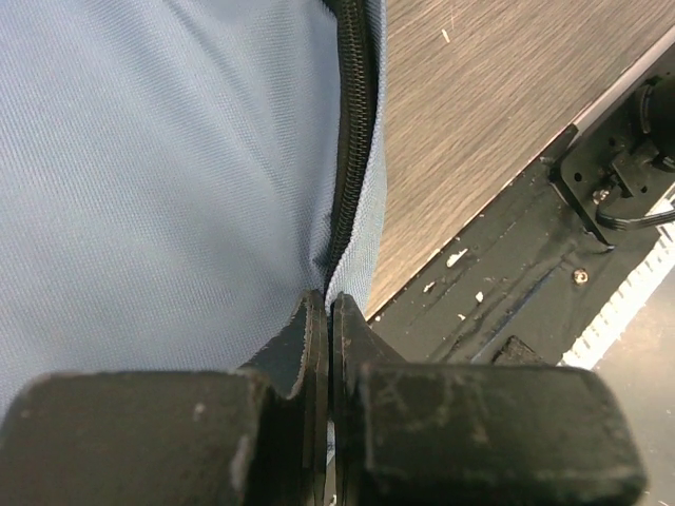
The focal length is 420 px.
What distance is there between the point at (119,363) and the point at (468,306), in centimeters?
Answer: approximately 18.8 centimeters
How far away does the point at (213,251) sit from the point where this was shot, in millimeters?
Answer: approximately 198 millimeters
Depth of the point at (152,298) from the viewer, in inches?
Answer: approximately 7.5 inches
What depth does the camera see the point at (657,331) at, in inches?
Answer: approximately 11.4 inches
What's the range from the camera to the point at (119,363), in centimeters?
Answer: approximately 18.7 centimeters
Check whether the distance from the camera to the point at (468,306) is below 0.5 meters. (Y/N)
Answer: Y
